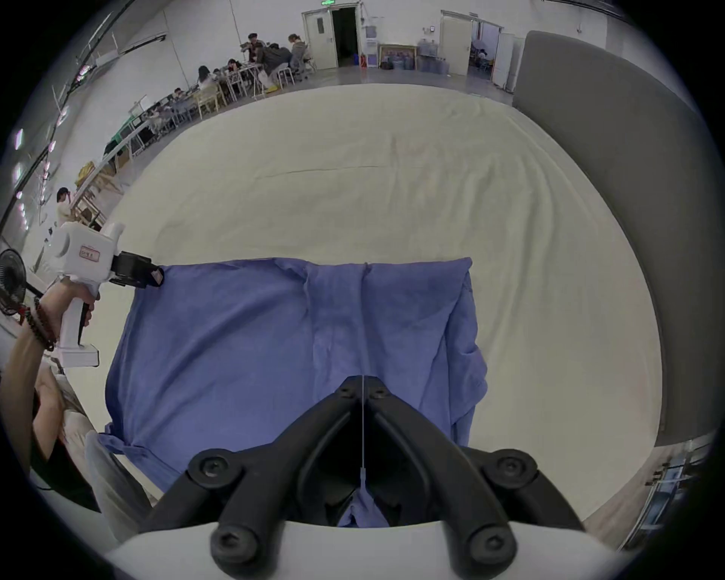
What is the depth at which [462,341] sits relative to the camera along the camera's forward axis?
0.649ft

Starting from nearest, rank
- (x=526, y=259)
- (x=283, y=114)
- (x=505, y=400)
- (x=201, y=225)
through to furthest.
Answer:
(x=505, y=400) → (x=526, y=259) → (x=201, y=225) → (x=283, y=114)

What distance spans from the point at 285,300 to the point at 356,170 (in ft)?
0.829

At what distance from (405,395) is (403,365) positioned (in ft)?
0.096

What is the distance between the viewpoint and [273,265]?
0.257m

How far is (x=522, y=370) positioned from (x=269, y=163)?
550 millimetres

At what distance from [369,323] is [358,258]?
0.264ft

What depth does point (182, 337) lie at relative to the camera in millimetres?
220

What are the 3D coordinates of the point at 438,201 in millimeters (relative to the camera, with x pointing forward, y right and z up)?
(293, 114, 134)

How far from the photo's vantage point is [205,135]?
0.605 meters

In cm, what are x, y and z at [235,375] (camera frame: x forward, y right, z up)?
(19.9, -13.9, -9.4)

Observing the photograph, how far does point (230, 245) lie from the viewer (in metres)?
0.281

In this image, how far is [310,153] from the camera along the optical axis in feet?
1.242

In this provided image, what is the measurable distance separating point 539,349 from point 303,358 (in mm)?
266

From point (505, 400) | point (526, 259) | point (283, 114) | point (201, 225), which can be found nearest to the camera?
point (505, 400)

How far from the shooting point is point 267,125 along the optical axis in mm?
503

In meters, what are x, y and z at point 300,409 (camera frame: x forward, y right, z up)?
(0.183, -0.060, -0.116)

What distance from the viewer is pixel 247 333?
0.220 metres

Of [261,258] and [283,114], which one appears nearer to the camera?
[261,258]

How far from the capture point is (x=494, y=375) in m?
0.184

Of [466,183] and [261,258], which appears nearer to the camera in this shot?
[261,258]

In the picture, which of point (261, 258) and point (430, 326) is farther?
point (261, 258)

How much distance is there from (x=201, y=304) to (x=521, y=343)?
0.403 m
